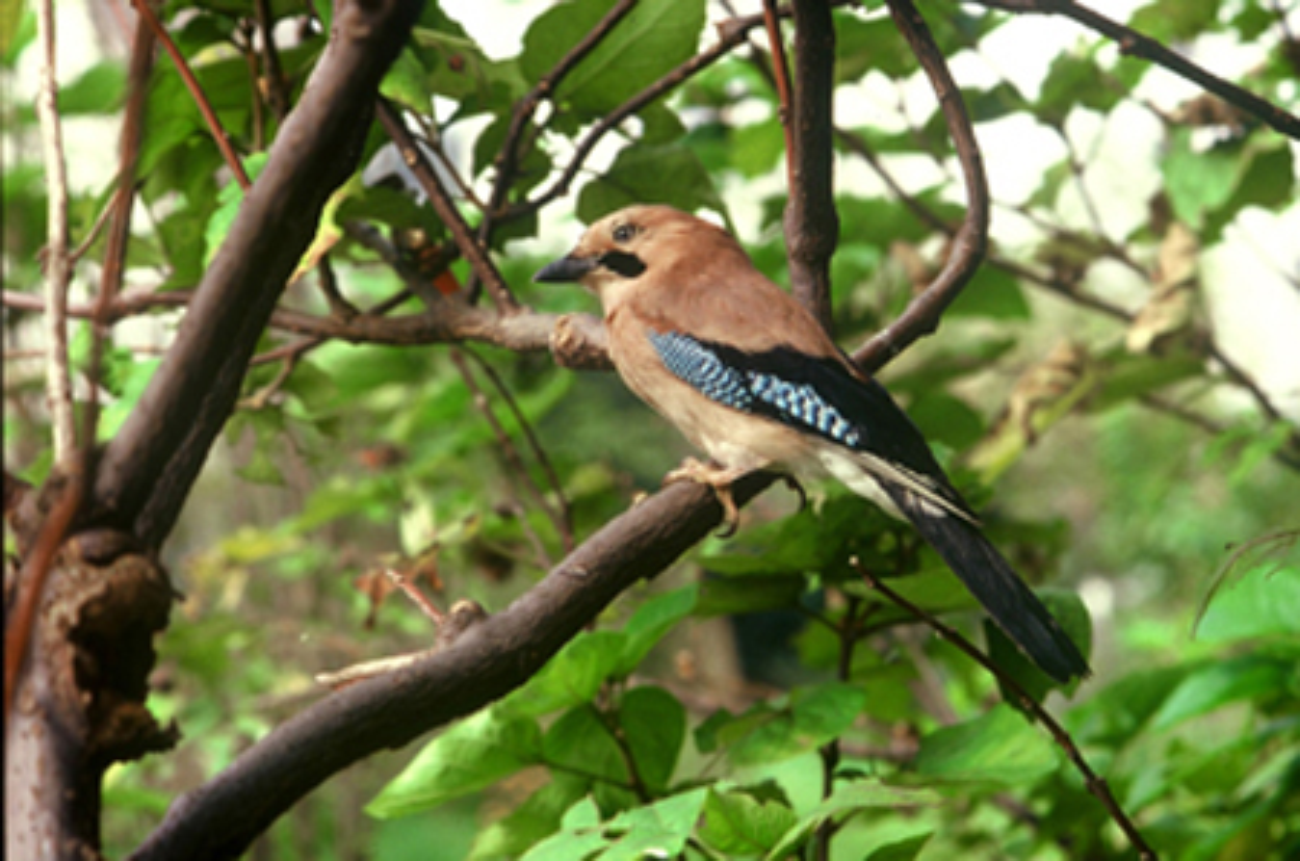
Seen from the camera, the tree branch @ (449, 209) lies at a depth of 88.4 cm.
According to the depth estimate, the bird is 88.9 cm from the camera.
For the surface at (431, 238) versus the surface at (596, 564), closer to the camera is the surface at (596, 564).
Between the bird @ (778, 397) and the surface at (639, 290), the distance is 11.1 cm.
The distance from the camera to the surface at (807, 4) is 79.1 cm.
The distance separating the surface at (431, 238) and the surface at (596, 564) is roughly 28.0 cm.
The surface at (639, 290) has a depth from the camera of 96.0 cm.
